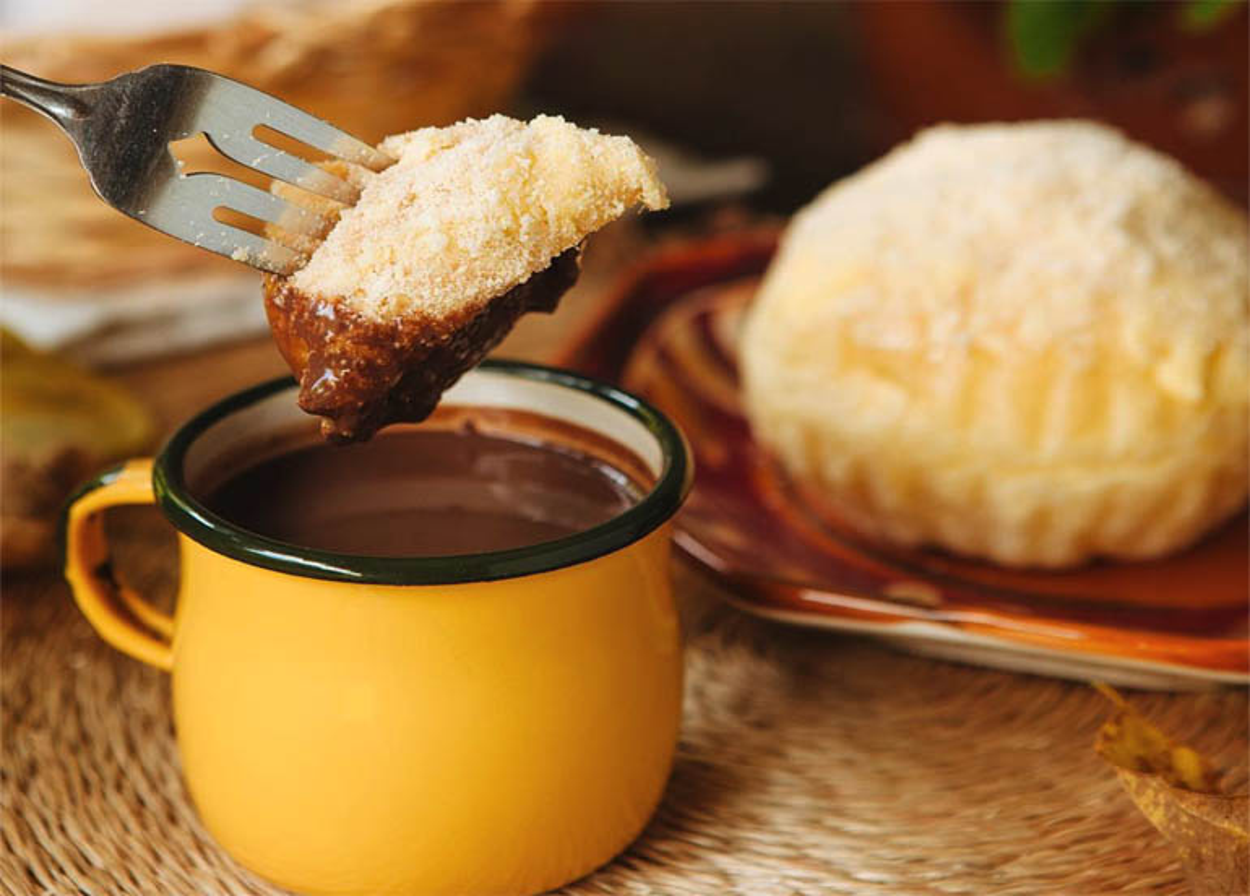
<question>Can I get the width of the mug handle at (98, 568)?</question>
<answer>2.0 centimeters.</answer>
<question>Measure longest side of the green rim of mug.</question>
<answer>7.9 centimeters.</answer>
<question>Longest visible extent of the chocolate-dipped pastry at (443, 262)?</question>
<answer>5.7 centimeters.</answer>
